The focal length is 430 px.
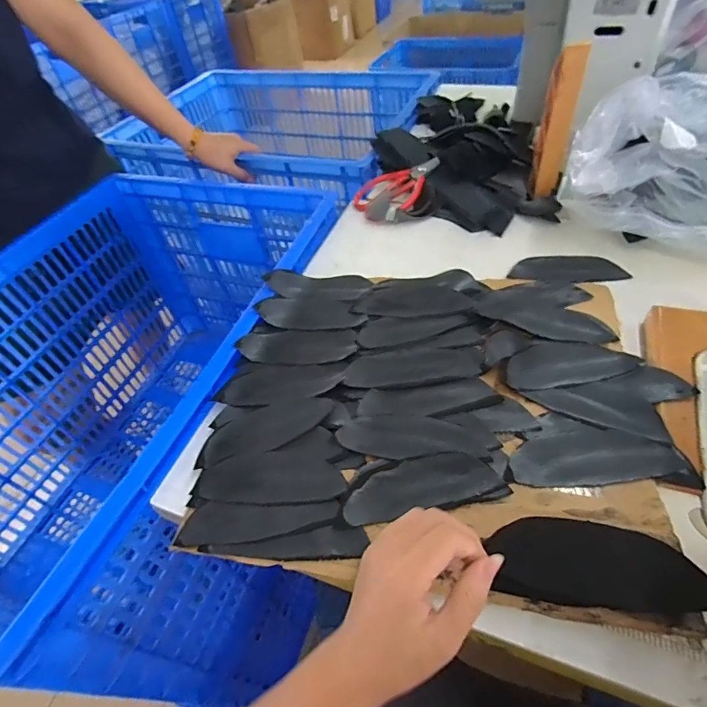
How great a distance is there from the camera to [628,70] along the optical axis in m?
0.678

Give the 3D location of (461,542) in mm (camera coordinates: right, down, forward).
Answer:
(65, 114, 260)

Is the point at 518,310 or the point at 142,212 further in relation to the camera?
the point at 142,212

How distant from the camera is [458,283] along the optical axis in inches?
20.47

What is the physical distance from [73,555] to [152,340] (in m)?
0.688

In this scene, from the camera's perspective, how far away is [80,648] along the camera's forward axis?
0.374 meters

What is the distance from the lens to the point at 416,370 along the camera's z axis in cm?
45.2

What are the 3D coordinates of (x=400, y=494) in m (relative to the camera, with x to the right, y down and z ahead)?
(0.040, 0.120, 0.367)

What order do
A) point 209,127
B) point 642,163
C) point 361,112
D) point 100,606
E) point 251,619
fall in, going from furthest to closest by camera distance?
point 209,127 → point 361,112 → point 251,619 → point 642,163 → point 100,606

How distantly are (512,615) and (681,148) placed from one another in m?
0.488

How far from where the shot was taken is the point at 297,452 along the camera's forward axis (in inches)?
15.83

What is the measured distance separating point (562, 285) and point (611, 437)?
20.5cm

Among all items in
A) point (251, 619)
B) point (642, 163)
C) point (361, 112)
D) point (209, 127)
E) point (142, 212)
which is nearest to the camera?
point (642, 163)

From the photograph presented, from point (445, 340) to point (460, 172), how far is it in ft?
1.078

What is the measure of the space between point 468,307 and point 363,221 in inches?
9.96

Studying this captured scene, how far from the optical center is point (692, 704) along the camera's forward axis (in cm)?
26.9

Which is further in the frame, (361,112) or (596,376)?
(361,112)

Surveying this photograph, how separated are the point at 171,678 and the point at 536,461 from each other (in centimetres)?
49.8

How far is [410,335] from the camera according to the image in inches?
18.84

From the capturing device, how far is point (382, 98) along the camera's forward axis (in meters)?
1.058

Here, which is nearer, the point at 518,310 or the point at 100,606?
the point at 100,606

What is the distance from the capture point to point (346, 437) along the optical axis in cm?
40.2

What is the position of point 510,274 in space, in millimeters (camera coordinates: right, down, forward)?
(198, -99, 544)
